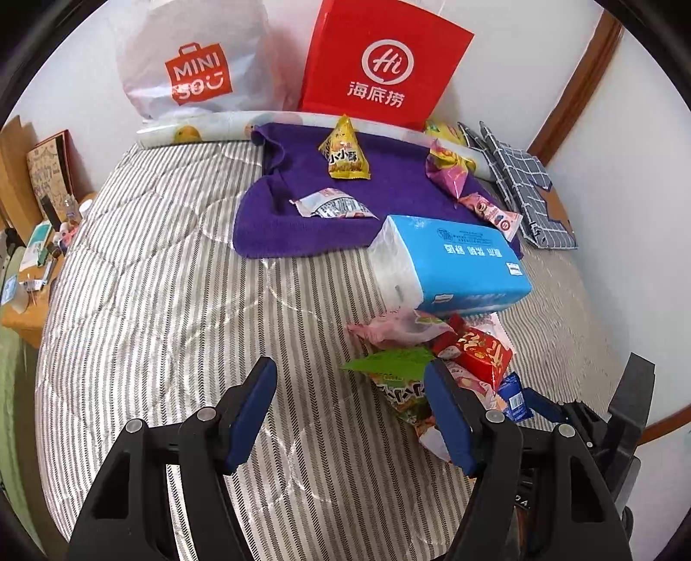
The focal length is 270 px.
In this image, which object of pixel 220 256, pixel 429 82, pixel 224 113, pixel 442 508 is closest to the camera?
pixel 442 508

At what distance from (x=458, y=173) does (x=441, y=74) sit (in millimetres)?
195

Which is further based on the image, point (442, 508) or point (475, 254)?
point (475, 254)

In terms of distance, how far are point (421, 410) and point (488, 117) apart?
0.71m

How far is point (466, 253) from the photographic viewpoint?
0.718 feet

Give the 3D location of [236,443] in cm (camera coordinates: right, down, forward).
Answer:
(-3.5, 4.6, 6.6)

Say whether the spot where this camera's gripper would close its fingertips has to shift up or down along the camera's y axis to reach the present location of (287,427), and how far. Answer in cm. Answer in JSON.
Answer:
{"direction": "down", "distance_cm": 5.7}

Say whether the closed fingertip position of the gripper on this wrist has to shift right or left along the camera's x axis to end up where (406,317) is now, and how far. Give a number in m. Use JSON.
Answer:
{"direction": "right", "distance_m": 0.040}

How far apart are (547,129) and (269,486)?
962 millimetres

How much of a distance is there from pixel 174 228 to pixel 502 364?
0.33 metres

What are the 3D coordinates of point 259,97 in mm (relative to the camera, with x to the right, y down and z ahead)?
(-134, -289, 295)

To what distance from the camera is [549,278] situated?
1.206 ft

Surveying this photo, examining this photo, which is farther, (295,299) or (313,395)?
(295,299)

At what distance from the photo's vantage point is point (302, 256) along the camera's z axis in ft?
0.80

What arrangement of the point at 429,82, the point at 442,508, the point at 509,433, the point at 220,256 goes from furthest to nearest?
the point at 429,82
the point at 220,256
the point at 442,508
the point at 509,433

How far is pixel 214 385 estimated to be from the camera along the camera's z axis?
6.37 inches

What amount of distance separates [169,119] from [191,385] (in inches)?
14.37

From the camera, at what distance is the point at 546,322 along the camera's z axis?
0.988ft

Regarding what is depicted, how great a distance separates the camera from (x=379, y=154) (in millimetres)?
378

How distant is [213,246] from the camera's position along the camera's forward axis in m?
0.22

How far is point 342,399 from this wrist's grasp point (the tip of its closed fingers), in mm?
69

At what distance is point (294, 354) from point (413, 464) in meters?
0.13

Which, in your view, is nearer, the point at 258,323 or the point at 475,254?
the point at 258,323

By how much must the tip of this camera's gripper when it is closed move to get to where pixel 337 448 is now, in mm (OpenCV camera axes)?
(-9, 73, 33)

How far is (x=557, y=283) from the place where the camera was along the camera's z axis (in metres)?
0.37

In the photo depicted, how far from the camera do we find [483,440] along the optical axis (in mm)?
66

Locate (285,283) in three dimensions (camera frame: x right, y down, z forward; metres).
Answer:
(-0.056, -0.009, 0.224)
